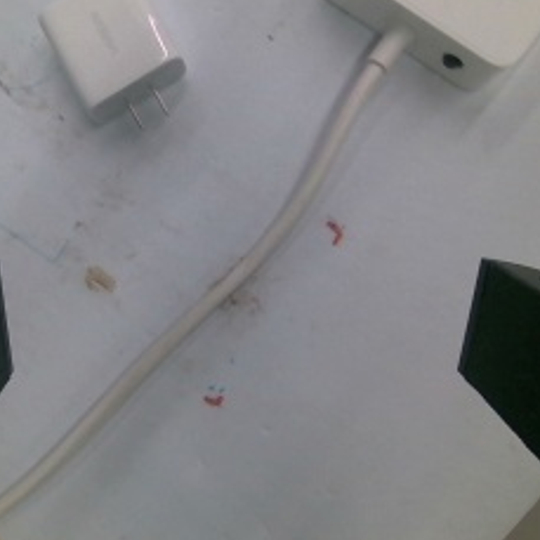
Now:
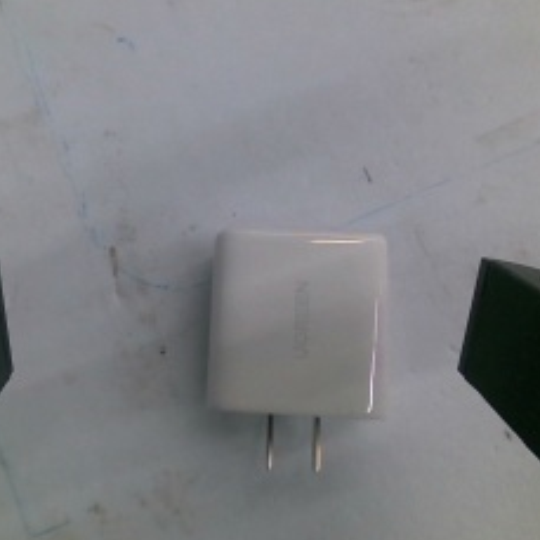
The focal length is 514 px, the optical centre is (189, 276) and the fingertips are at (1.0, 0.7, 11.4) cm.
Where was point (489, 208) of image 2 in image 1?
out of view
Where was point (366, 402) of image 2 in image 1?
[162, 50]
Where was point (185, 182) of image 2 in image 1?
[14, 14]
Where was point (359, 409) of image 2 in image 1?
[161, 57]
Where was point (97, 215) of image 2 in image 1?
out of view
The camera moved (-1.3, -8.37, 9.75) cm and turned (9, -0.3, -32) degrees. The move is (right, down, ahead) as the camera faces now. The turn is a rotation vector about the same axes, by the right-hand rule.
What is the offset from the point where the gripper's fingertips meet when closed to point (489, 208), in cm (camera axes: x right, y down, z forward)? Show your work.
Same point in image 1: out of view, so can't triangulate
Depth ≈ 16.1 cm
Right of the camera = (x - centre x) × depth / focal length = (489 - 189) × 16.1 / 514 = 9.4 cm
Down from the camera = (y - centre y) × depth / focal length = (208 - 276) × 16.1 / 514 = -2.1 cm
Offset = (right, down, depth) - fingertips = (9.4, -2.1, 16.1) - (1.0, 0.7, 11.4) = (8.4, -2.8, 4.7) cm
Is that point where the fingertips would close? no
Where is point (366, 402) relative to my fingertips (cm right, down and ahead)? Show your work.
Same point in image 1: (162, 50)
Lens distortion: small
Corrected for the turn = (162, 50) rotated by (-9, 0.3, 32) degrees = (262, 156)
Shift in y = 156 - 402 = -246 px
Pixels from centre = 156 - 276 = -120 px
Depth = (focal length × move down - pixels from centre × move ahead) / shift = (514 × (-8.37) - (-120) × 9.75) / (-246) = (-4302.18 - (-1170)) / (-246) = -3132.18 / (-246) = 12.7 cm
Right of the camera = (x - centre x) × depth / focal length = (366 - 189) × 12.7 / 514 = 4.4 cm
Down from the camera = (y - centre y) × depth / focal length = (402 - 276) × 12.7 / 514 = 3.1 cm
Offset = (right, down, depth) - fingertips = (4.4, 3.1, 12.7) - (1.0, 0.7, 11.4) = (3.4, 2.4, 1.3) cm
Is that point where the fingertips would close? no
